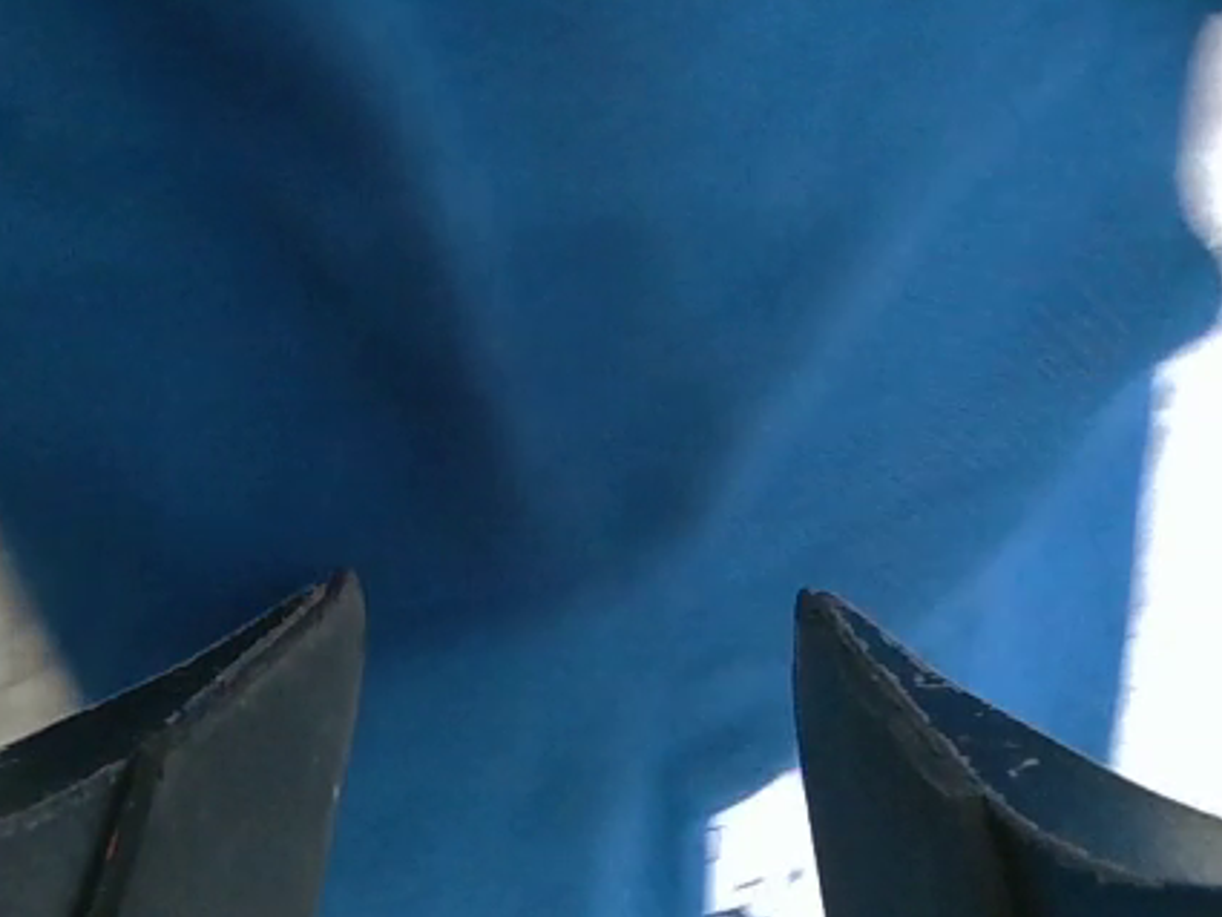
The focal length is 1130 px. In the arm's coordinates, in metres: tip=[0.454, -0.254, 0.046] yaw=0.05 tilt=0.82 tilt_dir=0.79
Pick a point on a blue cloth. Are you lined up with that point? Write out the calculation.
Blue cloth: at (567, 294)
Where the gripper would land if lowered straight down: (492, 556)
Offset right in the image: about 0.011 m
Offset up in the image: about 0.038 m
Image right, in the arm's axes = (cos(yaw), sin(yaw)) = (cos(0.05), sin(0.05)) = (0.999, 0.050)
Image up, in the arm's axes = (-sin(yaw), cos(yaw)) = (-0.050, 0.999)
Move = offset right * image right + offset up * image up = 0.011 * (0.999, 0.050) + 0.038 * (-0.050, 0.999) = (0.009, 0.039) m
New position = tip + move = (0.454, -0.254) + (0.009, 0.039) = (0.463, -0.215) m
Distance to move = sqrt(0.009^2 + 0.039^2) = 0.040 m
Lined up (within 0.02 m)? 0.040 >= 0.02, so no
